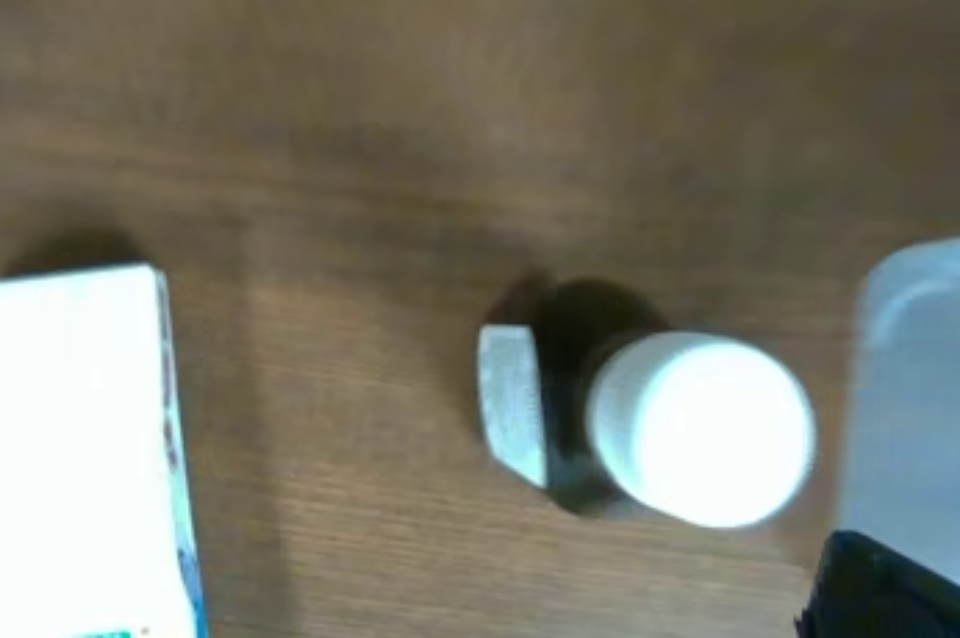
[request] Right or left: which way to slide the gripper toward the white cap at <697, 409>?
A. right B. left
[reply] A
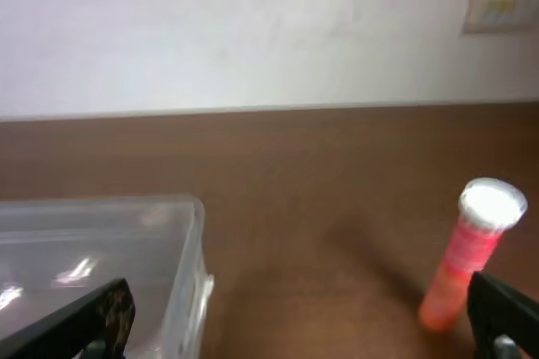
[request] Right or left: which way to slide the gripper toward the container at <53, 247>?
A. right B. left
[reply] B
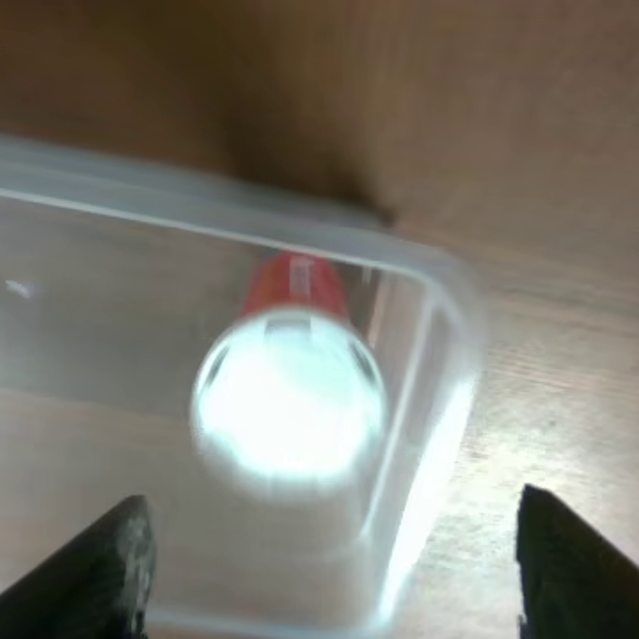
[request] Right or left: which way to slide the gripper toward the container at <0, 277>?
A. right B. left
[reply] B
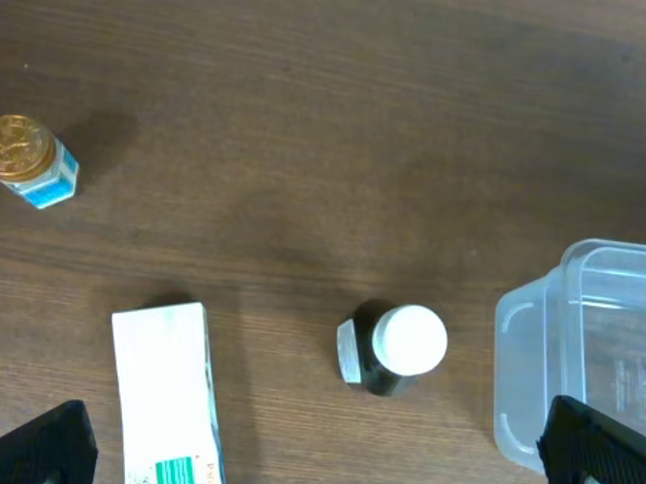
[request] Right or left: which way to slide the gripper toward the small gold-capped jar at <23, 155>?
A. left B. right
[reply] A
